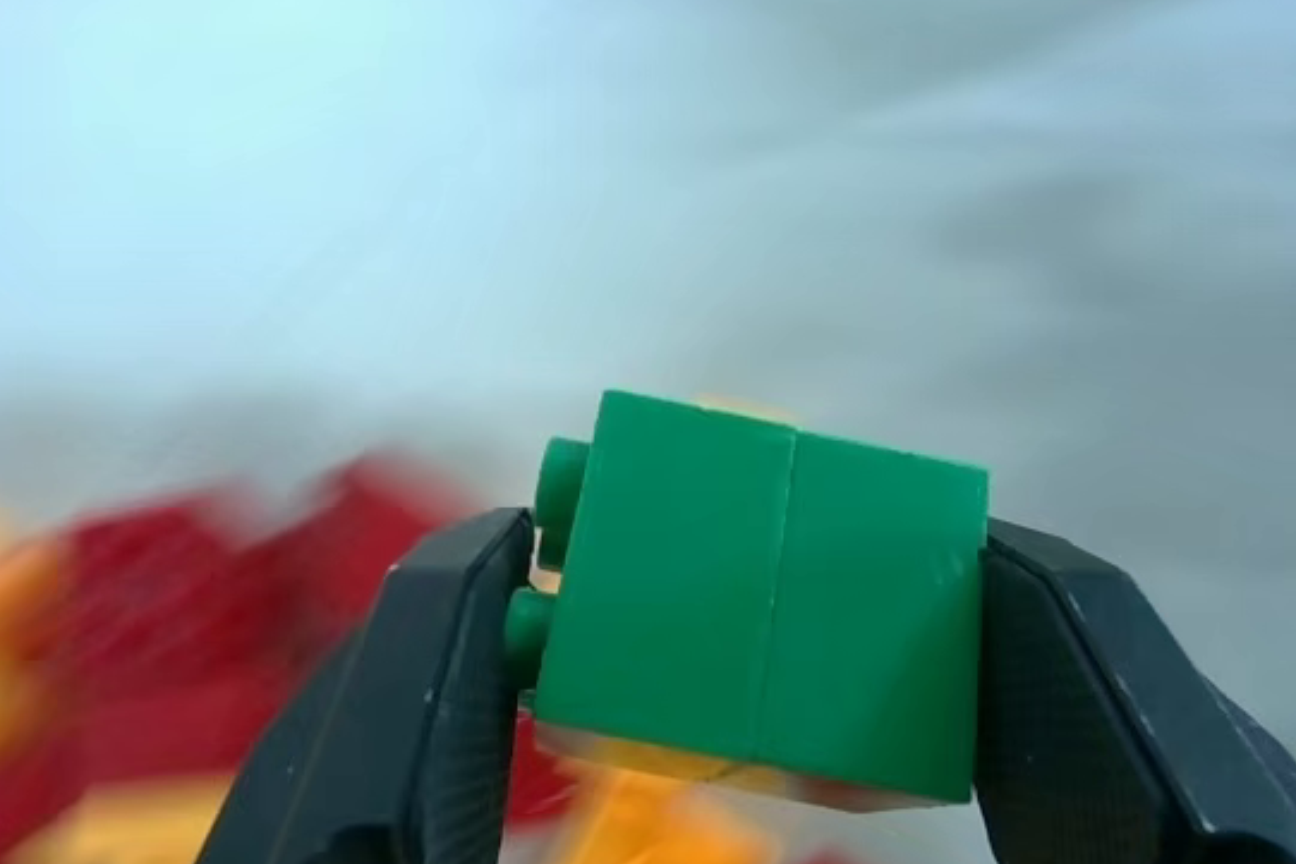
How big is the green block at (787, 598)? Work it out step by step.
True size ≈ 4.2 cm
Opposite edges: (549, 550), (976, 637)
Apparent size = √((976 − 549)² + (637 − 550)²) = 436 px
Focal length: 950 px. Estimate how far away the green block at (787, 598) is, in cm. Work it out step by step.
Distance from the camera = focal length × true size / apparent size = 950 × 4.2 / 436 = 9.2 cm
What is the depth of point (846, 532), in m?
0.090
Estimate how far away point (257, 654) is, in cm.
15.9
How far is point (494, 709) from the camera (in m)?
0.082
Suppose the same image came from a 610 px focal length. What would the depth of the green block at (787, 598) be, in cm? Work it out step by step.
Distance from the camera = focal length × true size / apparent size = 610 × 4.2 / 436 = 5.9 cm
